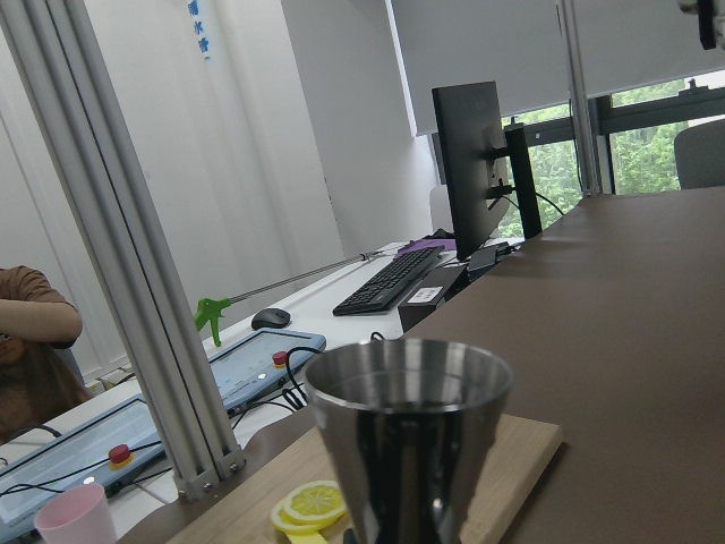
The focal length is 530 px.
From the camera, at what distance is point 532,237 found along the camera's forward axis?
1147 mm

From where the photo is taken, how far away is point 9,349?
1235mm

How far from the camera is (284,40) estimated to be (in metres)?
2.32

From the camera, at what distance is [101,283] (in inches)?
18.43

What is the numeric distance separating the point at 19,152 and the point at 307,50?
128.0 centimetres

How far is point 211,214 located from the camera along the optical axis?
2.77 metres

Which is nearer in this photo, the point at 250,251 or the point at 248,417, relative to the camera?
the point at 248,417

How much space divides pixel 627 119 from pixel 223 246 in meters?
2.15

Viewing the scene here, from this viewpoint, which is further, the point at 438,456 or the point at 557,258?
the point at 557,258

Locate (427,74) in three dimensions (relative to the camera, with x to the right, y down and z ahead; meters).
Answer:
(0.358, -1.115, 2.927)

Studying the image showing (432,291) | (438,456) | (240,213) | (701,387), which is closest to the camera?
(438,456)

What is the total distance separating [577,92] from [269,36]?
155.1 cm

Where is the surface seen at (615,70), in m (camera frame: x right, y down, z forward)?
(1.110, -0.898, 2.312)

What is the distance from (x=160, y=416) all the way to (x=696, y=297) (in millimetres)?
669

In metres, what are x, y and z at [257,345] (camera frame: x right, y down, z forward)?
(-0.224, 0.149, 1.119)

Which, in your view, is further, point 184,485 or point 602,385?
point 602,385

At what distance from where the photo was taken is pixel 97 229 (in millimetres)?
453

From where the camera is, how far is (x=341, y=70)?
2.58 metres

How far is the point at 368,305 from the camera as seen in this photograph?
121.4 cm

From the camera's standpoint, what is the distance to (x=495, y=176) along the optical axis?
122.0 cm

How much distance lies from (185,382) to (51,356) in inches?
39.99

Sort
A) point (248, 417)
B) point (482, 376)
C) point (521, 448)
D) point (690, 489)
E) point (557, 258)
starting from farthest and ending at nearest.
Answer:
1. point (557, 258)
2. point (248, 417)
3. point (521, 448)
4. point (690, 489)
5. point (482, 376)

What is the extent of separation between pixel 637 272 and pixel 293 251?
2.04m
